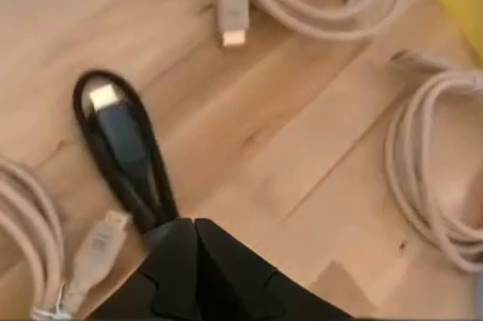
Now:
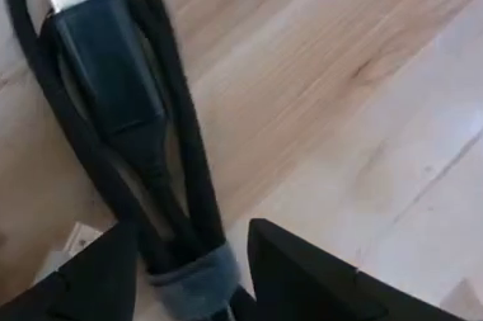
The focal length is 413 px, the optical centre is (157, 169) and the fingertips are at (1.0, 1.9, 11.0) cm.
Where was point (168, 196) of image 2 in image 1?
[149, 196]
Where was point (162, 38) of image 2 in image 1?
[143, 122]
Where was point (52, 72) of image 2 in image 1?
[93, 137]
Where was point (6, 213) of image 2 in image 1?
[71, 205]
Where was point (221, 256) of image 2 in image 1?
[176, 224]
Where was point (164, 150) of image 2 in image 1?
[147, 175]
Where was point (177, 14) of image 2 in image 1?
[151, 112]
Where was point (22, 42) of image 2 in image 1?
[80, 124]
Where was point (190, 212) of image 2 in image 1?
[160, 203]
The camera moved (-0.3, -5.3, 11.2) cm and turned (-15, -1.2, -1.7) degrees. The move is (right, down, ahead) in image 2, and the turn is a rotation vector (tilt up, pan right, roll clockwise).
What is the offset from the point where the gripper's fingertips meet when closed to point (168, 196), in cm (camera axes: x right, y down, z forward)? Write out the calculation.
In image 1: (149, 196)
Lens distortion: small
Without the rotation = (149, 196) rotated by (15, 1.2, 1.7) degrees = (158, 87)
Shift in y = 87 - 196 = -109 px
Pixels from centre = 87 - 169 = -82 px
Depth = (focal length * move down - pixels from centre * move ahead) / shift = (413 * (-5.3) - (-82) * 11.2) / (-109) = (-2188.9 - (-918.4)) / (-109) = -1270.5 / (-109) = 11.7 cm
Right of the camera = (x - centre x) * depth / focal length = (168 - 157) * 11.7 / 413 = 0.3 cm
Down from the camera = (y - centre y) * depth / focal length = (196 - 169) * 11.7 / 413 = 0.8 cm
Offset = (right, down, depth) - fingertips = (0.3, 0.8, 11.7) - (1.0, 1.9, 11.0) = (-0.7, -1.1, 0.7) cm
Between the fingers? maybe
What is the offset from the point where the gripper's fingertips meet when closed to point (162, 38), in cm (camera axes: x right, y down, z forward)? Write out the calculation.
In image 1: (143, 122)
Lens distortion: small
Without the rotation = (143, 122) rotated by (15, 1.2, 1.7) degrees = (154, 6)
Shift in y = 6 - 38 = -32 px
Pixels from centre = 6 - 169 = -163 px
Depth = (focal length * move down - pixels from centre * move ahead) / shift = (413 * (-5.3) - (-163) * 11.2) / (-32) = (-2188.9 - (-1825.6)) / (-32) = -363.3 / (-32) = 11.4 cm
Right of the camera = (x - centre x) * depth / focal length = (162 - 157) * 11.4 / 413 = 0.1 cm
Down from the camera = (y - centre y) * depth / focal length = (38 - 169) * 11.4 / 413 = -3.6 cm
Offset = (right, down, depth) - fingertips = (0.1, -3.6, 11.4) - (1.0, 1.9, 11.0) = (-0.9, -5.5, 0.4) cm
Between the fingers? no
